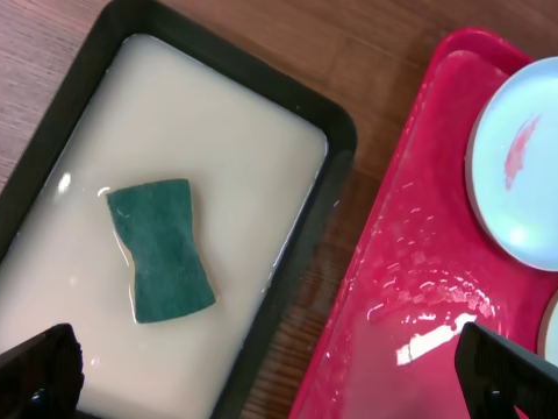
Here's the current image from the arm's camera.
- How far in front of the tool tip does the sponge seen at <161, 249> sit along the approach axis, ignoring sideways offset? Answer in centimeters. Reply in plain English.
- 14.2 centimeters more.
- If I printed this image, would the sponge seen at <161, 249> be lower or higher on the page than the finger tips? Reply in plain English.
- In the image, the sponge seen at <161, 249> appears higher than the finger tips.
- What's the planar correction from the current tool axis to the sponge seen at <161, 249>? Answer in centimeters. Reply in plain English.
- It's 7.0 centimeters left and 6.1 centimeters down in the gripper's frame.
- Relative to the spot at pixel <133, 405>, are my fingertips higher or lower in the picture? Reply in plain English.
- In the picture, the fingertips appear higher than the spot at pixel <133, 405>.
